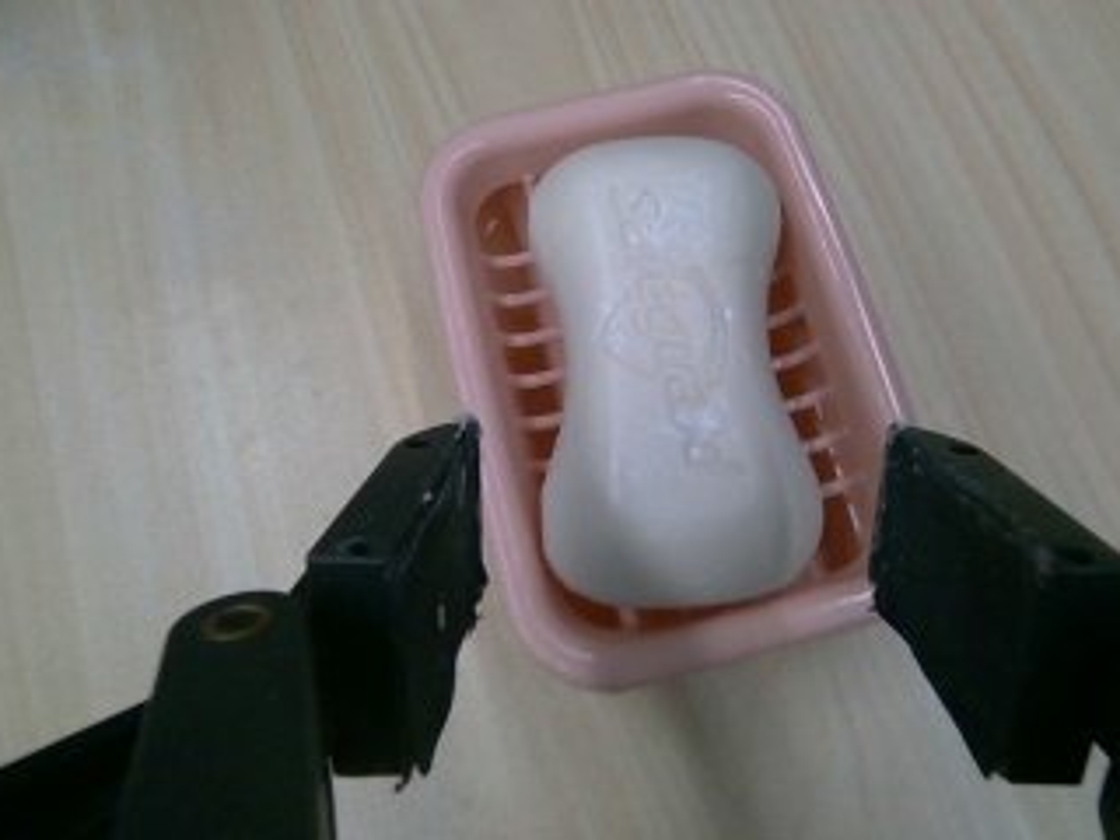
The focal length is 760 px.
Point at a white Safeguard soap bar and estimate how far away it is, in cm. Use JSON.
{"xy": [680, 484], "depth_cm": 13.0}
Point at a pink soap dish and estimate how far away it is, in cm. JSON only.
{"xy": [614, 649], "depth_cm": 13.9}
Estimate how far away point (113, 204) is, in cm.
19.9
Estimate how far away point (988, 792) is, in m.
0.160
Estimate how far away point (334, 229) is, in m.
0.196
